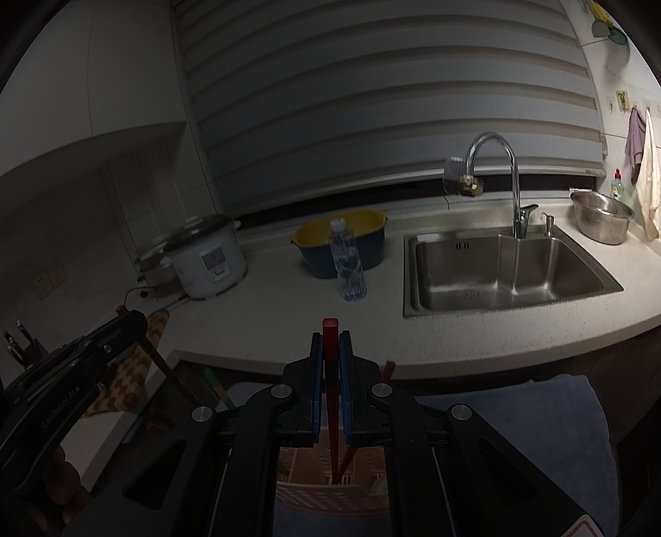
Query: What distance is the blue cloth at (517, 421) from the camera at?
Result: Maybe 25.5 centimeters.
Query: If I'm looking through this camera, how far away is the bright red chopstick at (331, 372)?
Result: That's 12.1 centimeters.
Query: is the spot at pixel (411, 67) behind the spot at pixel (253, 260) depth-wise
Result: No
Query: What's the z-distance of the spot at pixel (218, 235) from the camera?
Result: Somewhere near 71.7 centimeters.
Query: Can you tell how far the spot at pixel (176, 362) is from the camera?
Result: Depth: 56.3 centimeters.
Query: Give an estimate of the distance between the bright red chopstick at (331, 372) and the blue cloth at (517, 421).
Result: Best guess: 34.2 centimeters.
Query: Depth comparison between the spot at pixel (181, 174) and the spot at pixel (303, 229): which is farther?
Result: The more distant is the spot at pixel (181, 174).
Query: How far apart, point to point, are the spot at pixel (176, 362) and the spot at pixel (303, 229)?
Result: I'd say 53.3 centimeters.
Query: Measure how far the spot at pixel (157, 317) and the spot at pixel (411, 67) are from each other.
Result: About 117.5 centimeters apart.
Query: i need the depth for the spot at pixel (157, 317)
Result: Roughly 69.5 centimeters from the viewpoint.
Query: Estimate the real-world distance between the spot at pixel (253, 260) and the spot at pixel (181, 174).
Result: They're about 55.6 centimeters apart.
